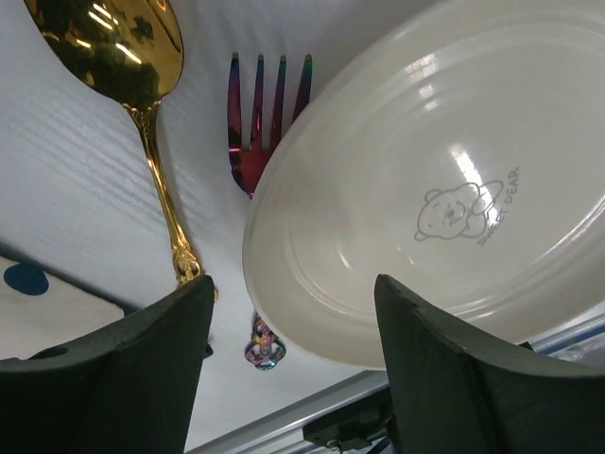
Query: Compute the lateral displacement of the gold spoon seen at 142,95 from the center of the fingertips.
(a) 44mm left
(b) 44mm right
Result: a
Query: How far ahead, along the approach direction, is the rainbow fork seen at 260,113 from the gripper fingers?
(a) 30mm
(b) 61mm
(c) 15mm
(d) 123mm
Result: a
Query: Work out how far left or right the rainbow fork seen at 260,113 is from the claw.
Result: 10mm left
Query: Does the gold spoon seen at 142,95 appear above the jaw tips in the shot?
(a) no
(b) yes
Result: b
